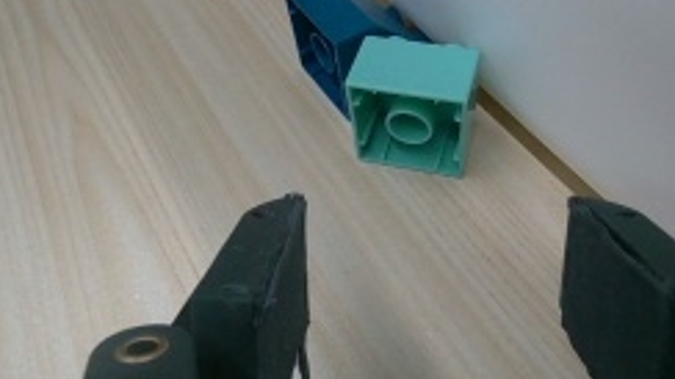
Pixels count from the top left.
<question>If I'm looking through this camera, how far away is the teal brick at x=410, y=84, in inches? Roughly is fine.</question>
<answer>About 6 inches.</answer>
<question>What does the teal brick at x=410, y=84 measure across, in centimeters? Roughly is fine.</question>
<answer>About 3 centimeters.</answer>
